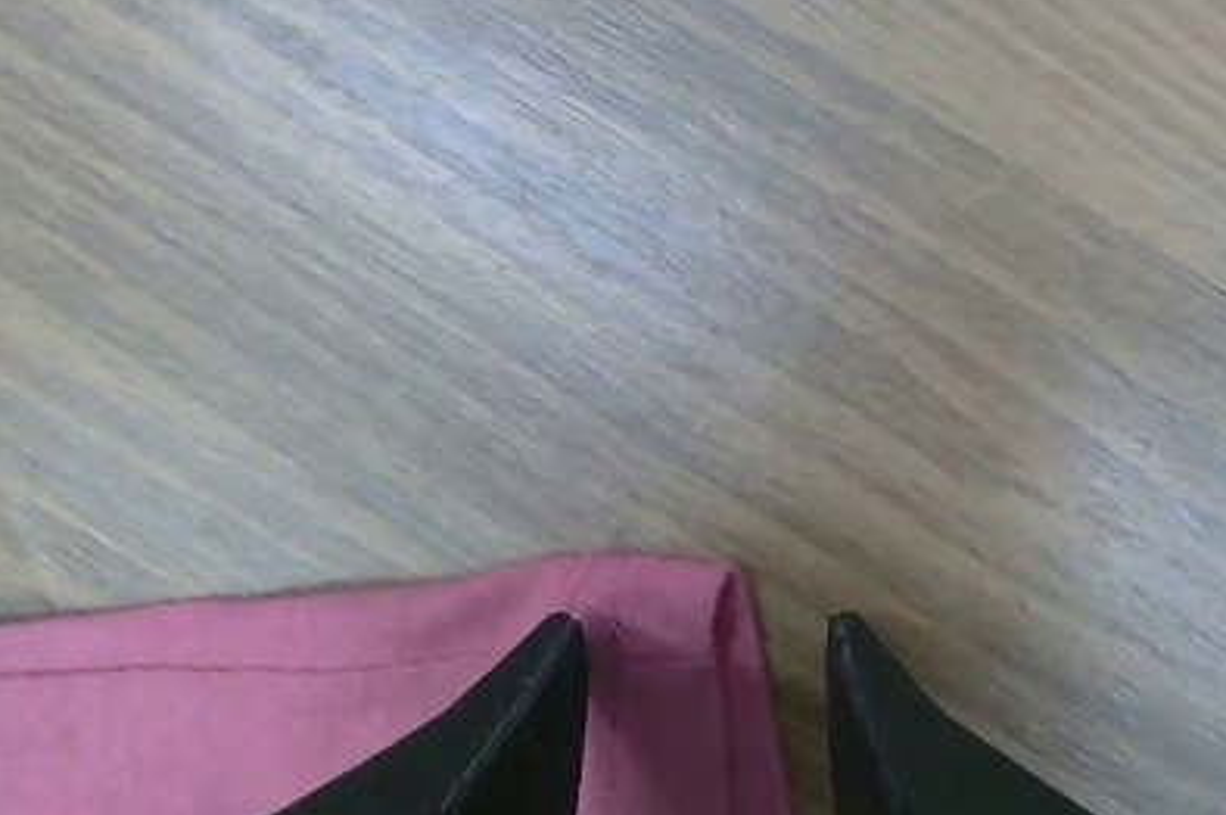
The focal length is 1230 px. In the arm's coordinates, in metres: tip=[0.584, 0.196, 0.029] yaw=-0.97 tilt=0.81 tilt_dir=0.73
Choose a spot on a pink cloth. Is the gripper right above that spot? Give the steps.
Pink cloth: at (60, 754)
Going straight down, the gripper lands at: (705, 633)
Gap right in the picture ≈ -0.091 m
Gap up in the picture ≈ -0.019 m
Picture right, in the arm's axes = (cos(yaw), sin(yaw)) = (cos(-0.97), sin(-0.97)) = (0.565, -0.825)
Picture up, in the arm's axes = (-sin(yaw), cos(yaw)) = (0.825, 0.565)
Move = gap right · picture right + gap up · picture up = -0.091 · (0.565, -0.825) + (-0.019) · (0.825, 0.565) = (-0.067, 0.064) m
Target = tip + move = (0.584, 0.196) + (-0.067, 0.064) = (0.517, 0.260) m
Distance to move = √((-0.067)² + 0.064²) = 0.093 m
Lined up (within 0.02 m)? 0.093 ≥ 0.02, so no
